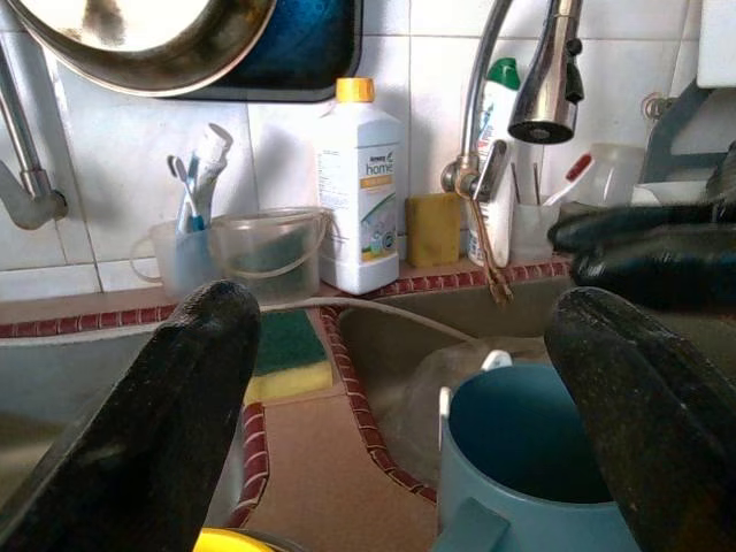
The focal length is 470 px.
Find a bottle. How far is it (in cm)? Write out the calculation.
Position in the image: (359, 137)
Opposite edges: (358, 78), (358, 293)
Span in the image = 293 − 78 = 215 px
Actual span ≈ 22.0 cm
Depth = focal length × actual span ÷ span in the image = 470 × 22.0 ÷ 215 = 48.1 cm
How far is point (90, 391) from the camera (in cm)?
48.3
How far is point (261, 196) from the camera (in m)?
0.55
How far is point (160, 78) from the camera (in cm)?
43.7
